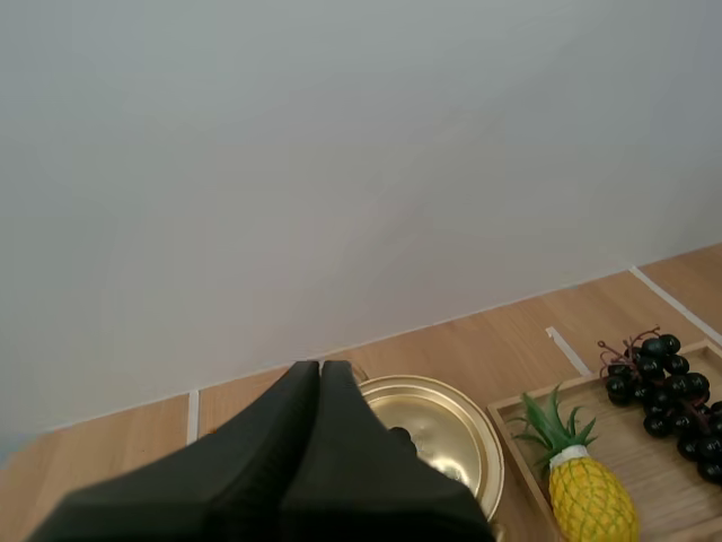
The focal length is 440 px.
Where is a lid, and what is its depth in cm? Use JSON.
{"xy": [449, 429], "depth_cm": 38.7}
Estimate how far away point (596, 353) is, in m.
0.509
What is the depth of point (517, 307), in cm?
58.5
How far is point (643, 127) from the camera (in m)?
0.475
